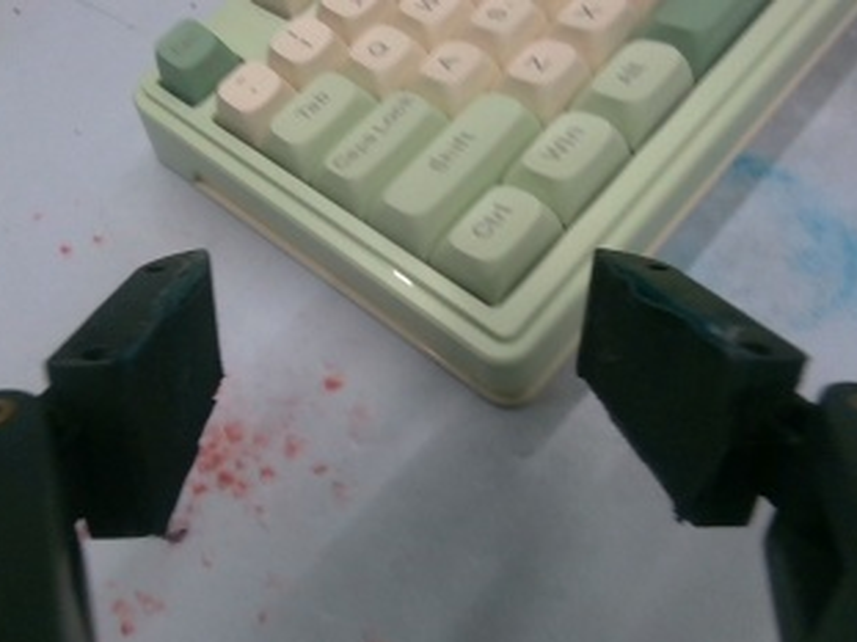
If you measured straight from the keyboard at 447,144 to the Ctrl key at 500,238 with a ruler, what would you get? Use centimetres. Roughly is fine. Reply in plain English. The direct distance between the keyboard at 447,144 and the Ctrl key at 500,238 works out to 3 centimetres.
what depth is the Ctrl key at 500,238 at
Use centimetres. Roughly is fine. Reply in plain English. Along the camera's viewing axis, the Ctrl key at 500,238 is 12 centimetres out.
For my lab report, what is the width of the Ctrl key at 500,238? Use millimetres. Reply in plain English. The true width of the Ctrl key at 500,238 is 22 millimetres.
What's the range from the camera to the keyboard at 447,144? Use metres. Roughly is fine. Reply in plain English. From the lens, the keyboard at 447,144 is about 0.13 metres away.
